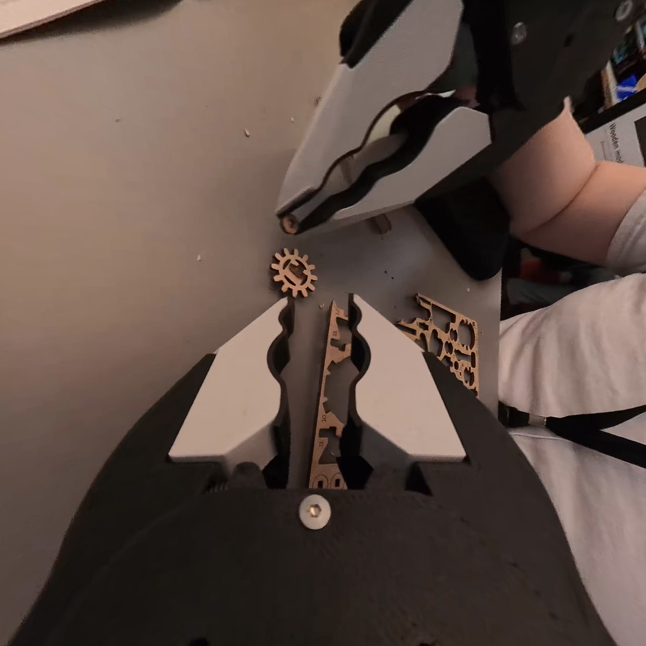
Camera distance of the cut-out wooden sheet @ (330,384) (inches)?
6.5in
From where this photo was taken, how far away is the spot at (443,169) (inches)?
5.1in
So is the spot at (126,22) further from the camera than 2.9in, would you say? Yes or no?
Yes
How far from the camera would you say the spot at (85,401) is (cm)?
10.1cm
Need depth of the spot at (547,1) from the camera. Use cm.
9.6cm
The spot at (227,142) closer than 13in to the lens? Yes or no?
Yes
